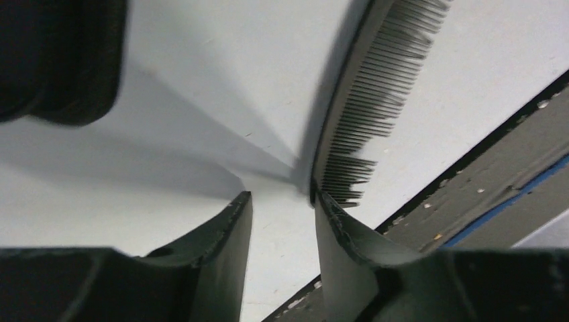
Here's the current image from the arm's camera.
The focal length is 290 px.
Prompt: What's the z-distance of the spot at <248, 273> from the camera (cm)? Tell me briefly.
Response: 18.9 cm, roughly.

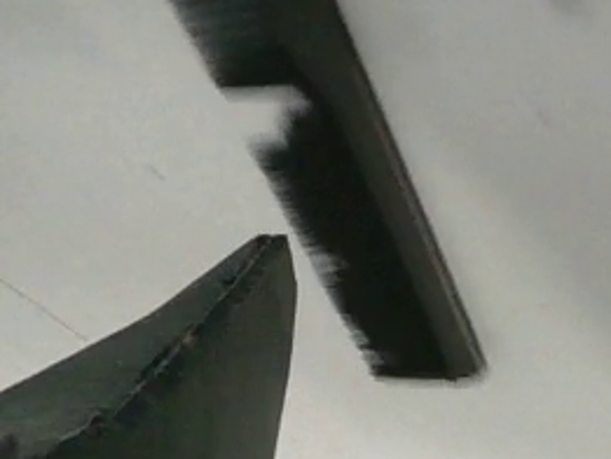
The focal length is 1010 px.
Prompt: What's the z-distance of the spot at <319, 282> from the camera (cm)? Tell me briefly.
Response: 21.1 cm, roughly.

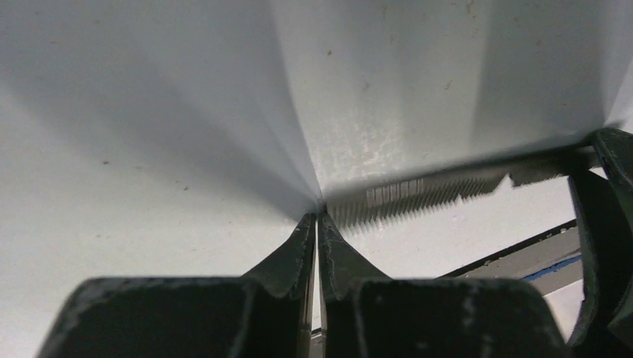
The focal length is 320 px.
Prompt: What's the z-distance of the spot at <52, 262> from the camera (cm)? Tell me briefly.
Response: 12.3 cm, roughly.

